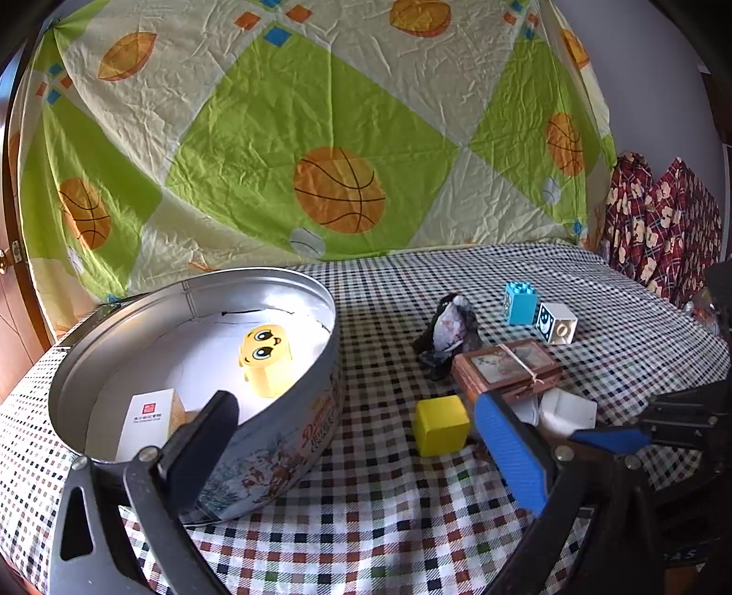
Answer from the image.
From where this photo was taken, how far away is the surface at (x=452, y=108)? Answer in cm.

43.3cm

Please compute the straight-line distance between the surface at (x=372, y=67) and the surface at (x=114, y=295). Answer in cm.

65.7cm

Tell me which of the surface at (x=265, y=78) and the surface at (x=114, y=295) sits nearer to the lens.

The surface at (x=265, y=78)

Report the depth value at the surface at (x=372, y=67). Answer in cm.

37.7cm

